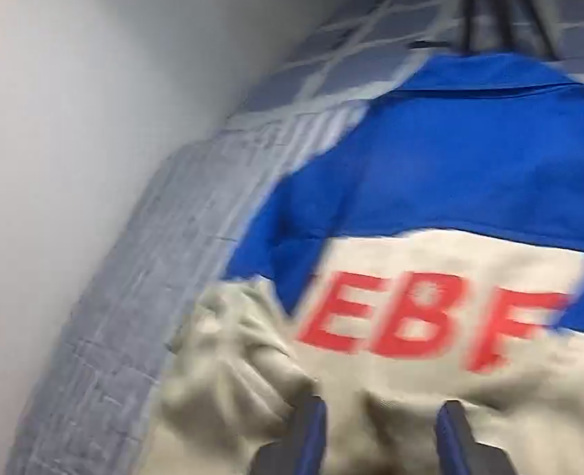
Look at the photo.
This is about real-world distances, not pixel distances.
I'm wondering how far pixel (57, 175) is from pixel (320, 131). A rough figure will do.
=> Straight line: 33 cm.
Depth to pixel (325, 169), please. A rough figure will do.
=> Close to 34 cm.
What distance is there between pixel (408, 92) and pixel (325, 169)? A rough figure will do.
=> Approximately 10 cm.
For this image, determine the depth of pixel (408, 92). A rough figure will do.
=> That's 35 cm.
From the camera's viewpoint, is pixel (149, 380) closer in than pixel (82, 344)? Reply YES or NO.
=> YES
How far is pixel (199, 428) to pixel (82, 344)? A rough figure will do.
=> Roughly 25 cm.
